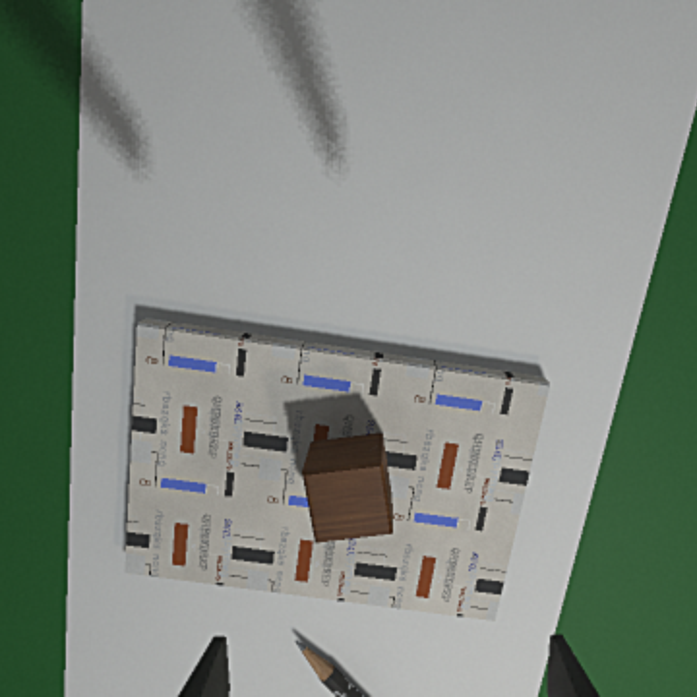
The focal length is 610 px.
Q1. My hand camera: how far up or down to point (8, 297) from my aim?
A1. up by 5.3 centimeters

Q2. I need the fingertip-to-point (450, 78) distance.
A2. 21.2 centimeters

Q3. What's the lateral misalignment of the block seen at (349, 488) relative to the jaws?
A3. left by 1.5 centimeters

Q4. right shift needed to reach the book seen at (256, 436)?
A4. no

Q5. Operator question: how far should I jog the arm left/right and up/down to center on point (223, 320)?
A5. left by 7.3 centimeters / up by 4.3 centimeters

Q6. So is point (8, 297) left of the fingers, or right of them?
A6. left

